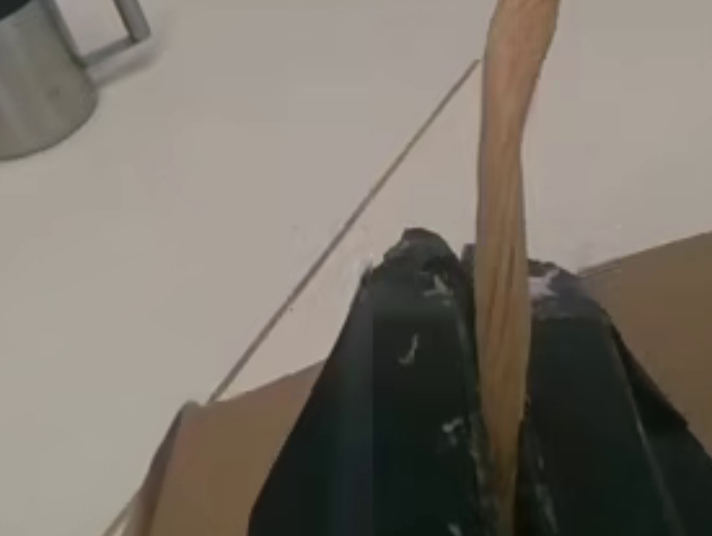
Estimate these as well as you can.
Quick one: depth of pixel 198,431? Report lengths in inches. Digits only. -> 6.3
Of pixel 451,363 and pixel 55,29, which is a longer way from the camera? -> pixel 55,29
Give me the depth of pixel 273,291. Report lengths in inches. Digits only. -> 14.7
For the log: distance between pixel 273,291 and pixel 198,431? Report lengths in inches. Digits only. -> 8.5
Compute the depth of pixel 384,368 in camera coordinates. Report lengths in inches. Digits only. -> 2.8
Pixel 55,29 is how far from pixel 366,296? Report lengths in inches. Digits only. -> 16.7
